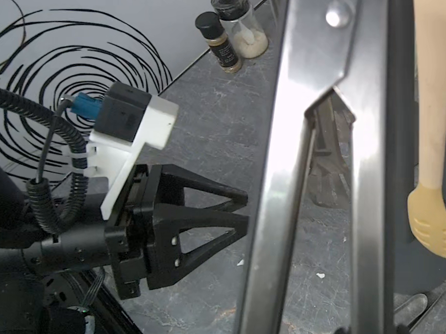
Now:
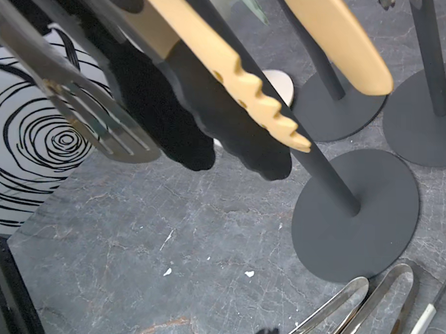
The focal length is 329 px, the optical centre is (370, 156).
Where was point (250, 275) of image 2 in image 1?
[321, 277]
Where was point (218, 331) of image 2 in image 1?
[298, 318]
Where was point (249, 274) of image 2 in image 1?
[320, 276]
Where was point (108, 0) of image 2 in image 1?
moved
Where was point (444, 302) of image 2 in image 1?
out of view
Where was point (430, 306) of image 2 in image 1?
out of view
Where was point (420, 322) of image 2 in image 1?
out of view
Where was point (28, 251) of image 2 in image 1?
hidden
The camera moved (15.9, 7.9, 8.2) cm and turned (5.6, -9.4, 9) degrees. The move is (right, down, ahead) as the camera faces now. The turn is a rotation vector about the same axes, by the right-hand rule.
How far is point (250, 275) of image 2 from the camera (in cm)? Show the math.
Match in image 1: (321, 277)
Lens distortion: small, but non-square pixels can throw off triangulation
Depth by eye ≈ 34.4 cm
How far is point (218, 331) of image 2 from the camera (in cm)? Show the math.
Match in image 1: (298, 318)
Lens distortion: small, but non-square pixels can throw off triangulation
Depth by eye ≈ 32.3 cm
